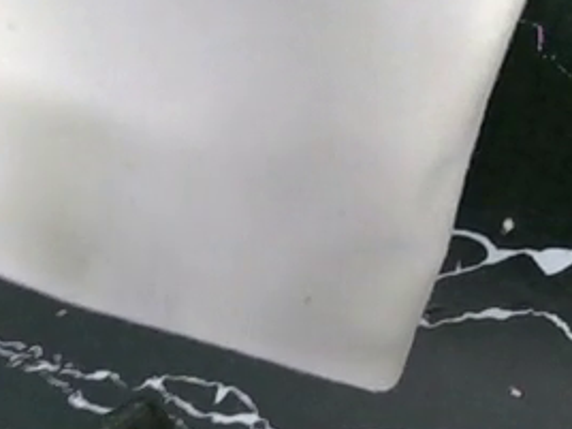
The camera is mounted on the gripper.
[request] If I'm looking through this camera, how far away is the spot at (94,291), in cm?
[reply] 18.2 centimetres
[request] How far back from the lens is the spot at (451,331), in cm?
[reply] 17.0 centimetres
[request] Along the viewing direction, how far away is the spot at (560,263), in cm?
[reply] 15.7 centimetres
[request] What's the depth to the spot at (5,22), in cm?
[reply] 16.1 centimetres
